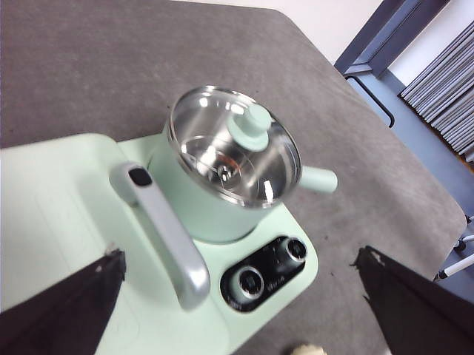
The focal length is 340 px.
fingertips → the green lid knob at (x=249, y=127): 227mm
